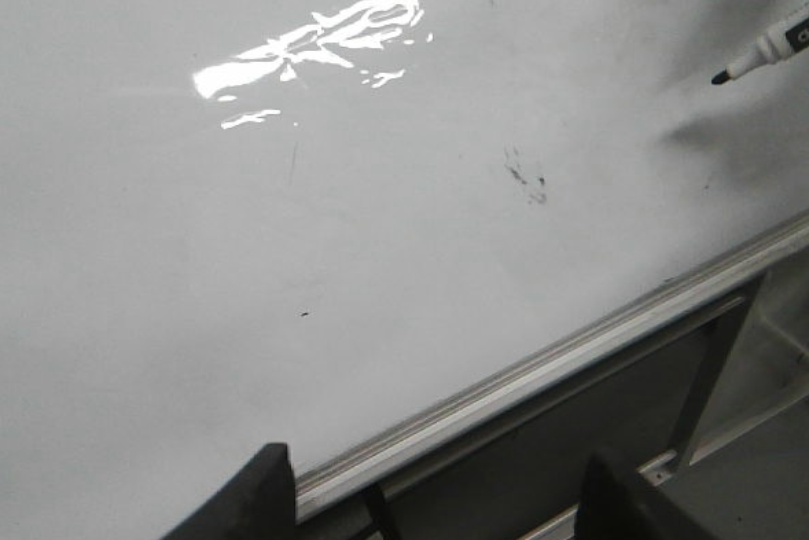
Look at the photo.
- Right or left: which way to slide the gripper toward the marker at (798, 32)?
- Right
- Estimate how much forward motion is left before the fingertips draw even with the marker at (798, 32). Roughly is fine.
- 18 cm
